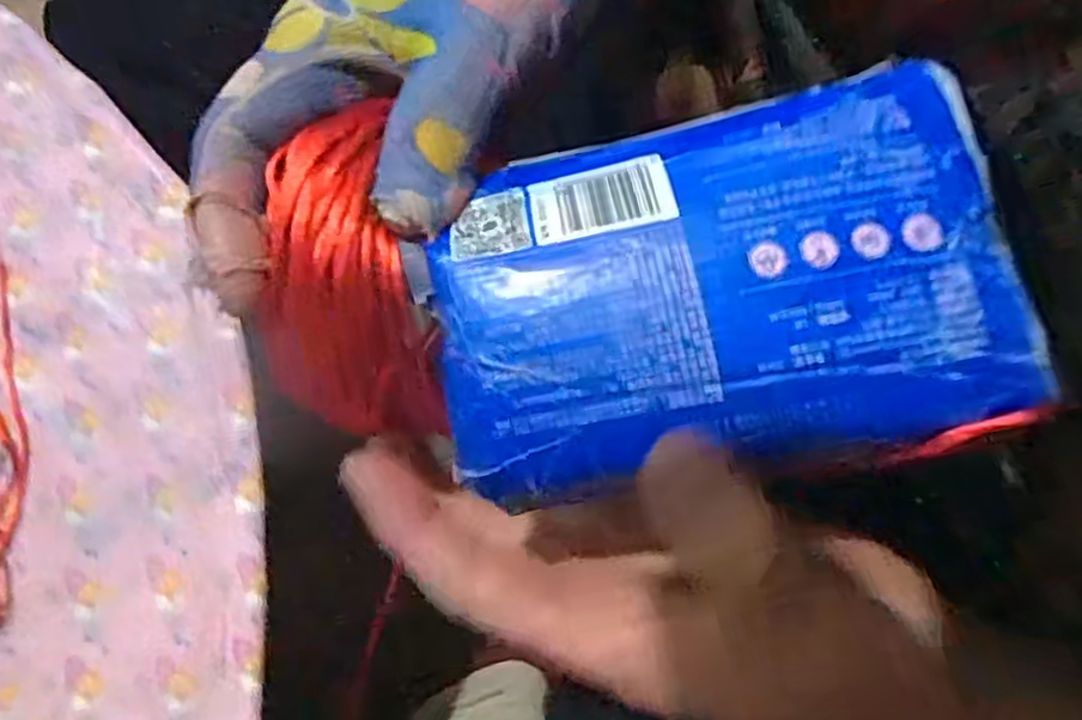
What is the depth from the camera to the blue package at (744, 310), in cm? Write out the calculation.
Edge pixels: (441, 384), (1008, 236)
True size parallel to the image plane ≈ 13.1 cm
Apparent size = √((1008 − 441)² + (384 − 236)²) = 586 px
Focal length ≈ 800 px
Distance from the camera = focal length × true size ÷ apparent size = 800 × 13.1 ÷ 586 = 17.9 cm
